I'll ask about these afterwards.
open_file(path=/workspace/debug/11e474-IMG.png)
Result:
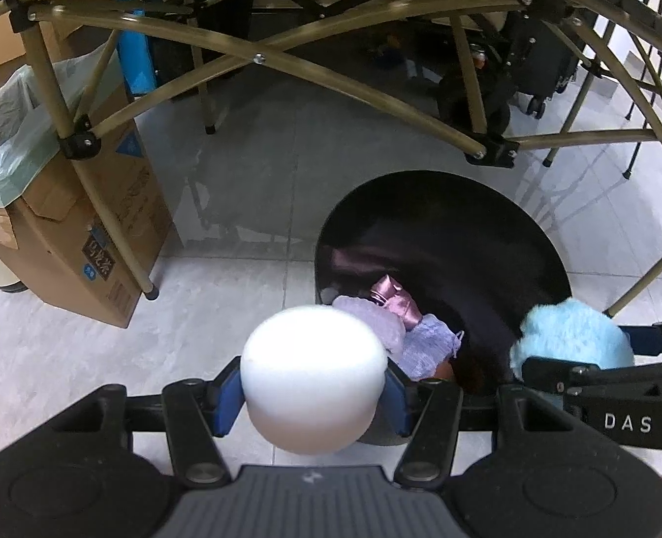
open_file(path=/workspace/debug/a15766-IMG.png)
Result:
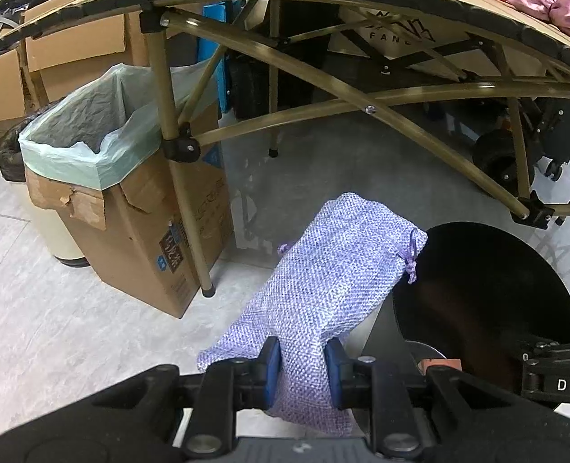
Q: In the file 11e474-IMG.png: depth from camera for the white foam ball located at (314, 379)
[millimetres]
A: 121 mm
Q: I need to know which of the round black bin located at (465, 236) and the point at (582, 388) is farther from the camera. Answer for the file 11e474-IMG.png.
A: the round black bin located at (465, 236)
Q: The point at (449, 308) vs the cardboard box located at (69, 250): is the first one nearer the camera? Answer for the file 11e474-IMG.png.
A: nope
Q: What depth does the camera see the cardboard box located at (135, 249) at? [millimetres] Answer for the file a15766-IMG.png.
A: 413 mm
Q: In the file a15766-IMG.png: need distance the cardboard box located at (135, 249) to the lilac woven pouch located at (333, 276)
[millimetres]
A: 337 mm
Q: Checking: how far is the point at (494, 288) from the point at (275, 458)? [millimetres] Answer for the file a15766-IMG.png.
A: 406 mm
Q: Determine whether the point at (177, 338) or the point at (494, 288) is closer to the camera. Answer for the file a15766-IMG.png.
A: the point at (494, 288)
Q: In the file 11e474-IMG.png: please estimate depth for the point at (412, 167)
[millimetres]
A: 736 mm
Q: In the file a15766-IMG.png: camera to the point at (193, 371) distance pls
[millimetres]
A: 489 mm
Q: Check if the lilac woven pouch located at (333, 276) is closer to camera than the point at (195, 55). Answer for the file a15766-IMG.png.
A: yep
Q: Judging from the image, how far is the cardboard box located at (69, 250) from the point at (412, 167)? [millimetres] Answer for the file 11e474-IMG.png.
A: 641 mm
